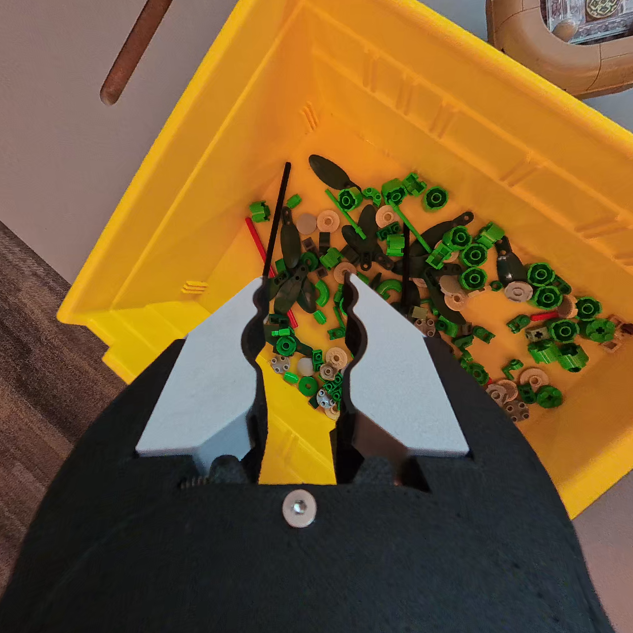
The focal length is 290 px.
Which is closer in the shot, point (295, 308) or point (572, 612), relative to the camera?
point (572, 612)

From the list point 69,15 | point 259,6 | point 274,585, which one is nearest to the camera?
point 274,585

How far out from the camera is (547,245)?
181 mm

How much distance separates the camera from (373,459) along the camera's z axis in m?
0.062

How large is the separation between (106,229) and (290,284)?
11.9cm

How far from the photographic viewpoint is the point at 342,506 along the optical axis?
52 mm

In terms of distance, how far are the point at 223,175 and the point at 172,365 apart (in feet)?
0.451

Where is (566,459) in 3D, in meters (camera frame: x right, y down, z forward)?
(0.148, 0.084, 0.182)

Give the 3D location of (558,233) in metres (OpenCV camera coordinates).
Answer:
(0.134, -0.047, 0.165)

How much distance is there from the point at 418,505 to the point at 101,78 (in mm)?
366

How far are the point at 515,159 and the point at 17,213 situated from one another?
0.404 metres

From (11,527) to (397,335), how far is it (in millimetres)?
2032

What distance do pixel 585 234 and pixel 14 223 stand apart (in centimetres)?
44.7

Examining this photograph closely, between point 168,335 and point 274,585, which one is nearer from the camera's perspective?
point 274,585

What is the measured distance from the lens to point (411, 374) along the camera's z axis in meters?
0.082

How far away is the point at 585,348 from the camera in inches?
8.08

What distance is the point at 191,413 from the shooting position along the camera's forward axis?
0.232 ft

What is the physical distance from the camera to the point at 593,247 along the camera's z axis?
157 mm

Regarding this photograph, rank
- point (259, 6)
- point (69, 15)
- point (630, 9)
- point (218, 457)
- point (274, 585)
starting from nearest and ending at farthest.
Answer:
point (274, 585), point (218, 457), point (259, 6), point (630, 9), point (69, 15)

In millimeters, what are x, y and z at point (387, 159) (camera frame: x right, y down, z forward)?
(51, -115, 209)

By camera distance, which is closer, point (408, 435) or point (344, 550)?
point (344, 550)

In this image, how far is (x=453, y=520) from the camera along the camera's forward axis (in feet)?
0.166

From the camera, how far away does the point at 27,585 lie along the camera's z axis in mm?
46
